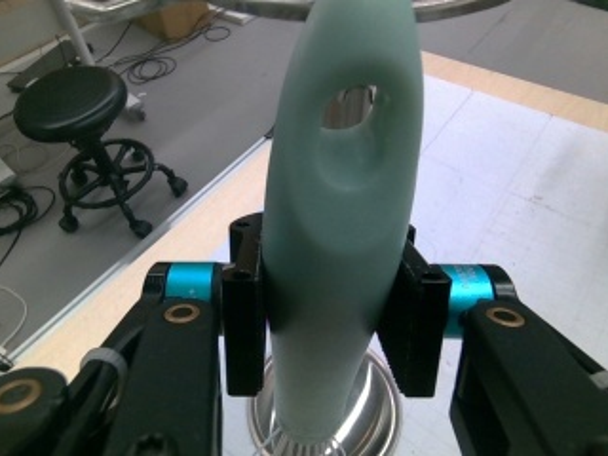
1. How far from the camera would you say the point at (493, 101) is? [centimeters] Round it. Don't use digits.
sixty-nine centimetres
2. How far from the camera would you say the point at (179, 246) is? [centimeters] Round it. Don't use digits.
fifty-three centimetres
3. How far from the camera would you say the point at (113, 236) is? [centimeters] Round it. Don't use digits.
one hundred thirty-six centimetres
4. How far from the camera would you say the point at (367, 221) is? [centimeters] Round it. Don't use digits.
eight centimetres
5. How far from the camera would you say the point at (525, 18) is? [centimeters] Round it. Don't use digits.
two hundred ten centimetres
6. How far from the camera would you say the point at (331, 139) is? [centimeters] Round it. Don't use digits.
eight centimetres
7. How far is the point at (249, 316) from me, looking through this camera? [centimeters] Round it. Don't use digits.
eight centimetres
